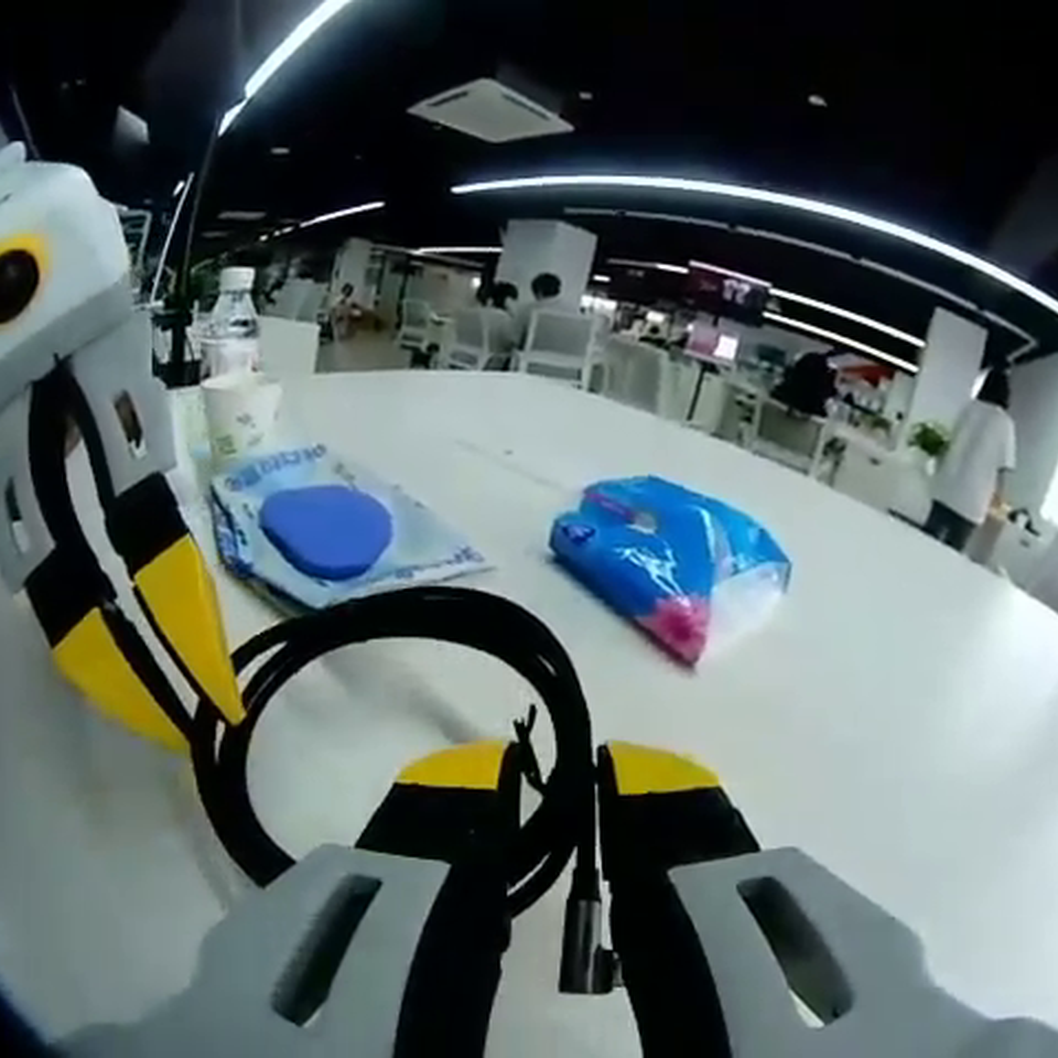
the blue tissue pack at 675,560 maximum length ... 14.2 cm
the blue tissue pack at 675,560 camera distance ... 26.6 cm
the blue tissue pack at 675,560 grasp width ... 9.0 cm
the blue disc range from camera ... 26.4 cm
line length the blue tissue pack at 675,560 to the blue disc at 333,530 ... 20.4 cm
